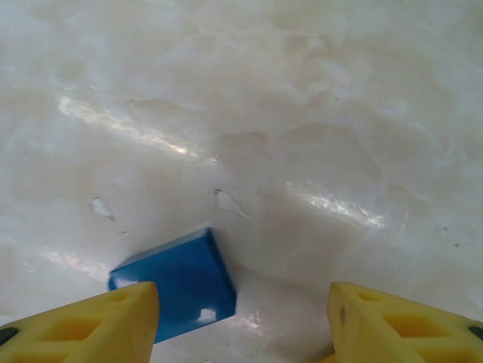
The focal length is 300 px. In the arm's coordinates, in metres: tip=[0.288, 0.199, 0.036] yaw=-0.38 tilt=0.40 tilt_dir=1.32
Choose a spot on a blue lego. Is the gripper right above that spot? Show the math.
Blue lego: pixel (177, 283)
Going straight down, the gripper lands at: (246, 267)
Error right in the picture ≈ -0.024 m
Error up in the picture ≈ -0.001 m
Picture right, in the arm's axes = (cos(yaw), sin(yaw)) = (cos(-0.38), sin(-0.38)) = (0.929, -0.371)
Picture up, in the arm's axes = (-sin(yaw), cos(yaw)) = (0.371, 0.929)
Move = error right · picture right + error up · picture up = -0.024 · (0.929, -0.371) + (-0.001) · (0.371, 0.929) = (-0.023, 0.008) m
Goal = tip + move = (0.288, 0.199) + (-0.023, 0.008) = (0.265, 0.207) m
Length of the move = √((-0.023)² + 0.008²) = 0.024 m
Lined up (within 0.02 m)? 0.024 ≥ 0.02, so no
